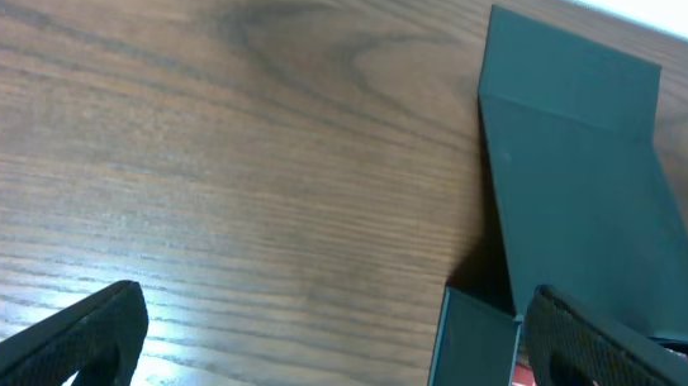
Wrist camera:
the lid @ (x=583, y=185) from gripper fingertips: 32 cm
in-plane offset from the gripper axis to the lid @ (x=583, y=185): right by 21 cm, then down by 10 cm
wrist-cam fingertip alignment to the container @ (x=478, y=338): right by 10 cm, then down by 17 cm
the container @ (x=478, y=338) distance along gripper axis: 13 cm
